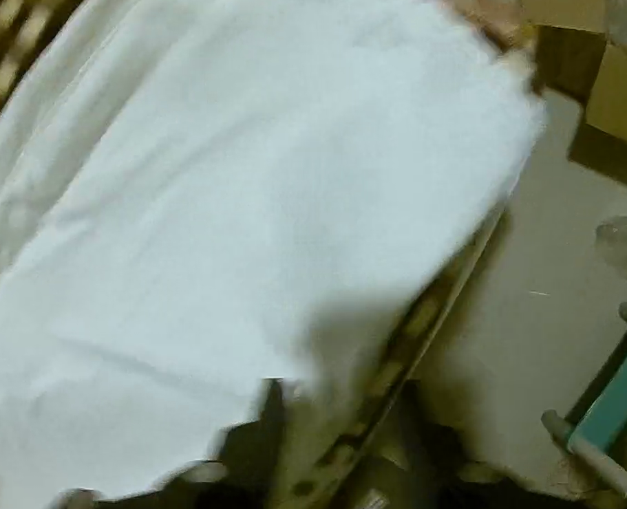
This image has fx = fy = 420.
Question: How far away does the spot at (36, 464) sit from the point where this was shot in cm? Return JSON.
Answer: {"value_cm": 16.7}

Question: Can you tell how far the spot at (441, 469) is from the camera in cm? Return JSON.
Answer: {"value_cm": 7.0}

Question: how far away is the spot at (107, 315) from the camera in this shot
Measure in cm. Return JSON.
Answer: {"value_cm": 16.8}

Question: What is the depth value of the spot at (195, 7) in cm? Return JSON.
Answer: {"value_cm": 15.4}

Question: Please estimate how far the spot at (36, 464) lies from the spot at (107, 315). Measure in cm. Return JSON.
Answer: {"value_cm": 9.9}

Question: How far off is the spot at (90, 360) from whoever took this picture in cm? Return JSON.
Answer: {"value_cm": 17.0}

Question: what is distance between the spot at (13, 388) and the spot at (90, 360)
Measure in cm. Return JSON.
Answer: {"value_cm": 5.5}

